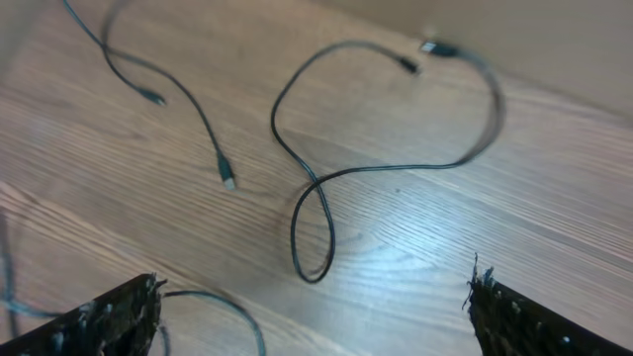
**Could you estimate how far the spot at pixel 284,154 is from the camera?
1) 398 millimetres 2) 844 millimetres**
1

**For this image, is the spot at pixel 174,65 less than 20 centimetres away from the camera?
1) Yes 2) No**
2

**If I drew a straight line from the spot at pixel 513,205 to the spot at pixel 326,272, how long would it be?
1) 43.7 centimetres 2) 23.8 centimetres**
2

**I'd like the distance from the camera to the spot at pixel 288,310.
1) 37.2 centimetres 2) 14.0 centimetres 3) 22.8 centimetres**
1

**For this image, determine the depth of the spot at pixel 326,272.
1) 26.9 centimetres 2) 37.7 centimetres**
2

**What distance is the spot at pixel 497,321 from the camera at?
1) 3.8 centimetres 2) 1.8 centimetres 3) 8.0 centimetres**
3

